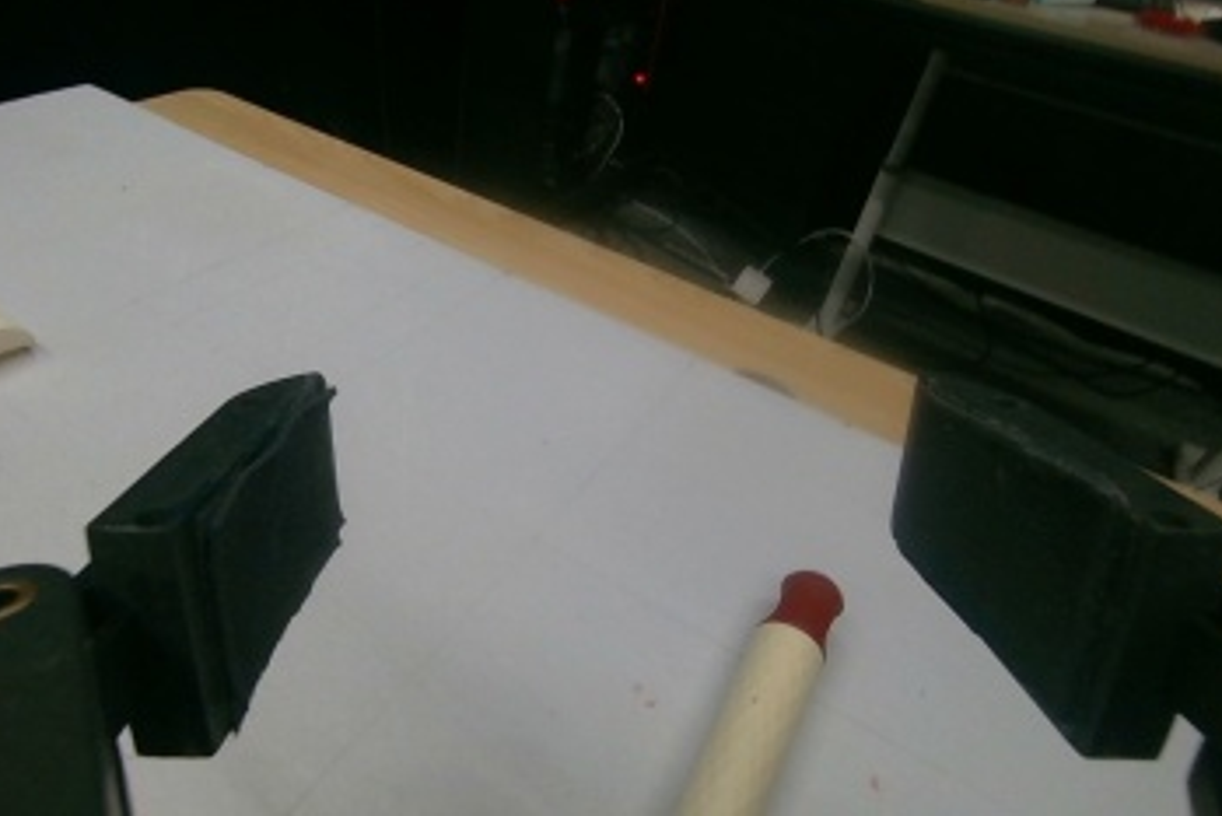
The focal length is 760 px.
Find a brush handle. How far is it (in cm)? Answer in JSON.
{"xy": [754, 723], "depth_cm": 22.4}
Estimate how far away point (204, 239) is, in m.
0.427
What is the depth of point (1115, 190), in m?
1.341
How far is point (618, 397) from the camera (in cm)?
36.4
